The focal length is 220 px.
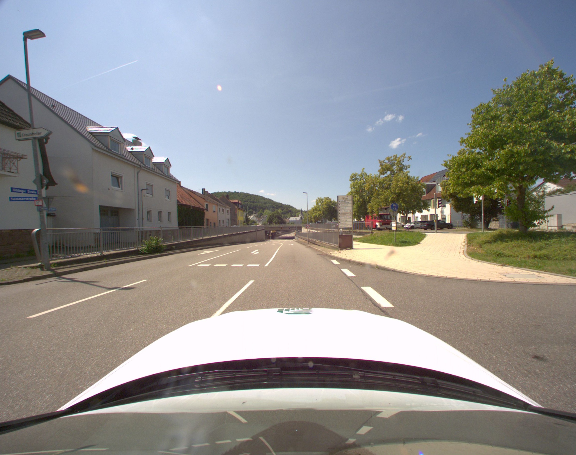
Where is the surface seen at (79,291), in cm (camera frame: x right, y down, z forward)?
(-542, 165, 549)

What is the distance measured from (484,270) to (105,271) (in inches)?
531

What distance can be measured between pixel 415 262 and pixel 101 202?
22.3m

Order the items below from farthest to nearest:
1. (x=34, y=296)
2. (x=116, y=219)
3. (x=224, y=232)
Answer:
(x=224, y=232)
(x=116, y=219)
(x=34, y=296)

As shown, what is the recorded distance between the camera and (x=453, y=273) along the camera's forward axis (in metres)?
6.85

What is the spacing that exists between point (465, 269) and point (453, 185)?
6321 millimetres

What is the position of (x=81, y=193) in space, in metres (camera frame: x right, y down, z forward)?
(-15.92, -2.47, 16.31)

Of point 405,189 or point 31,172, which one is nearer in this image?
point 31,172

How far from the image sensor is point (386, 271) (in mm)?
7871

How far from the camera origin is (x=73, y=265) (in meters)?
8.70

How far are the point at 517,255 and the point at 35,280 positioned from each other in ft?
54.4

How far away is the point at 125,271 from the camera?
326 inches

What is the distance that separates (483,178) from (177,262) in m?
15.9

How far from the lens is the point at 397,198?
2365 cm

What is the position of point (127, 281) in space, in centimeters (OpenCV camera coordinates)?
(-502, 166, 658)

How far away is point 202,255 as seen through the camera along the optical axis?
14146 mm

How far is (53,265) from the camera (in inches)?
320

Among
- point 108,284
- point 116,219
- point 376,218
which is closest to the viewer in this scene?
point 108,284

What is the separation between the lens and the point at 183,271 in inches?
319

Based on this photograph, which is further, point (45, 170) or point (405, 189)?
point (405, 189)

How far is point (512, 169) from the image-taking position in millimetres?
10953

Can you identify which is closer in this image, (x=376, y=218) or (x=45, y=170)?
(x=45, y=170)

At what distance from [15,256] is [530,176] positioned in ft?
82.4
